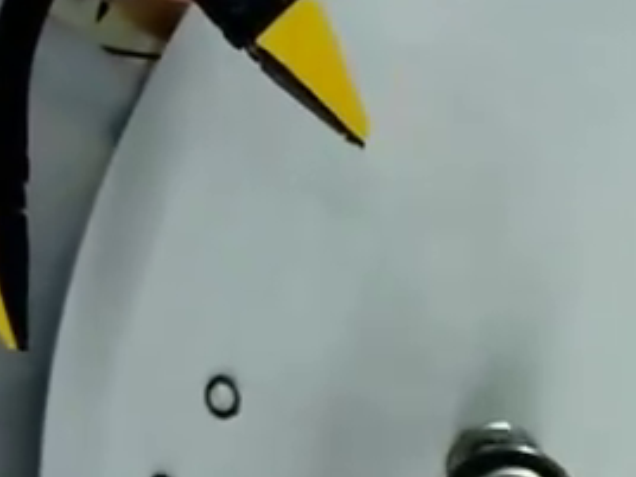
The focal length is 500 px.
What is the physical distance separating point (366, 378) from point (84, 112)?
0.21 metres

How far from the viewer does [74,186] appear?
0.26 meters

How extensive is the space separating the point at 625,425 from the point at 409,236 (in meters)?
0.12

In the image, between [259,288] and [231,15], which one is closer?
[231,15]

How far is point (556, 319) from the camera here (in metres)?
0.18

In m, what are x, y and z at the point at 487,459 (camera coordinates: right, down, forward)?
(0.041, 0.057, 0.116)

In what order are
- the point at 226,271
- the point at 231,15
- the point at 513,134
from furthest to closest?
the point at 226,271, the point at 513,134, the point at 231,15

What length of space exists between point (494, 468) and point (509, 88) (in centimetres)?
16.9

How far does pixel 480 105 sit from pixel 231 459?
192 mm

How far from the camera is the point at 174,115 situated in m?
0.26

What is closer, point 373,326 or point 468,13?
point 373,326

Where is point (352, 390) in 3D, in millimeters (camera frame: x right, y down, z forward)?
(12, 61, 198)

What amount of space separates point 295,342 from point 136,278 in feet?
0.30

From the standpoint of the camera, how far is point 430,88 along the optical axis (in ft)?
0.73

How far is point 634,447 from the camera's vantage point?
16.0 cm

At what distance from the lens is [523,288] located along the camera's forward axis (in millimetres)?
189

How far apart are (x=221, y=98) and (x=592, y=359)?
21.5cm

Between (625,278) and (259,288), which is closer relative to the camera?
(625,278)

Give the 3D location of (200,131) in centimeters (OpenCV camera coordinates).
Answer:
(-6.2, -5.4, 25.1)

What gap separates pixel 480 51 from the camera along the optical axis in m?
0.22

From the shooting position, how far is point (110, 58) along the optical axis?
259 mm

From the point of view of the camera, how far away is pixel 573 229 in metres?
0.19

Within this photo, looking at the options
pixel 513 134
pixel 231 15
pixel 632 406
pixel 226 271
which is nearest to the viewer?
pixel 231 15
